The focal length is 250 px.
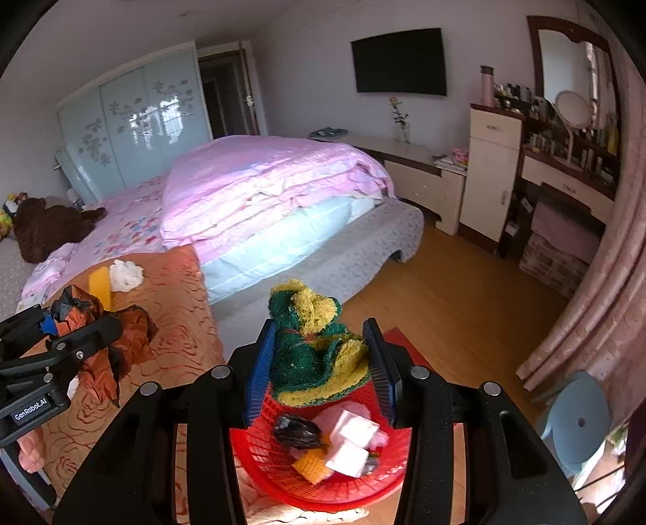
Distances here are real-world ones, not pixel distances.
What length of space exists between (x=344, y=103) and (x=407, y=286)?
1992 millimetres

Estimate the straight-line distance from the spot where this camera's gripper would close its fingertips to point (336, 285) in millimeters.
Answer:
813

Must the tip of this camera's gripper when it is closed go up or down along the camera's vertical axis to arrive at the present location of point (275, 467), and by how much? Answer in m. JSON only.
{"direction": "down", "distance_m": 0.196}

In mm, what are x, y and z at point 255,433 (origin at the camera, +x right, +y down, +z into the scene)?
(-74, 191, 229)

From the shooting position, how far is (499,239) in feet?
3.586

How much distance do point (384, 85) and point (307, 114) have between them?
1.415 meters

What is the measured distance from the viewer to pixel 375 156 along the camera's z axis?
5.360 ft

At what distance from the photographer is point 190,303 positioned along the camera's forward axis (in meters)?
0.324

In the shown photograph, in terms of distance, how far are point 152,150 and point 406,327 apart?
367.4 centimetres

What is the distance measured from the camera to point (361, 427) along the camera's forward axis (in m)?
0.270

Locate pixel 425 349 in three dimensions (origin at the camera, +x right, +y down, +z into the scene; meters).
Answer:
(0.387, 0.308, 0.824)

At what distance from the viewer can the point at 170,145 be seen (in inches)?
107.93

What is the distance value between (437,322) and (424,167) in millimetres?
928

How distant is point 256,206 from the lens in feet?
2.494

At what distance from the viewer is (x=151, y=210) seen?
1024mm

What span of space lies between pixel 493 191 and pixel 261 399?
1357 millimetres

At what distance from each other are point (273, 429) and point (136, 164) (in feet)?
12.384

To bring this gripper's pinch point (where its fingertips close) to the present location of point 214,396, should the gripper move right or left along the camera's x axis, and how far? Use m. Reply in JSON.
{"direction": "left", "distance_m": 0.033}

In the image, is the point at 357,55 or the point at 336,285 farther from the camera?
the point at 357,55

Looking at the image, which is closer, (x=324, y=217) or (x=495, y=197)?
(x=324, y=217)

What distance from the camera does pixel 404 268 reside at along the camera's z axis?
1171 millimetres

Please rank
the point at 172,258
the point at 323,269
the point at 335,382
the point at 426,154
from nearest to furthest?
the point at 335,382 → the point at 172,258 → the point at 323,269 → the point at 426,154

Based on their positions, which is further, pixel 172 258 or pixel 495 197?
pixel 495 197

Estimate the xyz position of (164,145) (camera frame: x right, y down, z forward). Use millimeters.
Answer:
(-2194, -1680, 2688)

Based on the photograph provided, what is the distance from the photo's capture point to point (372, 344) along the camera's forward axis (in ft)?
0.319

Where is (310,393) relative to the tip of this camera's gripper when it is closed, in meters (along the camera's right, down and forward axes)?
(-0.005, 0.015, -0.037)

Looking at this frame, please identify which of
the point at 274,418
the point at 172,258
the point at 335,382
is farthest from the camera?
the point at 172,258
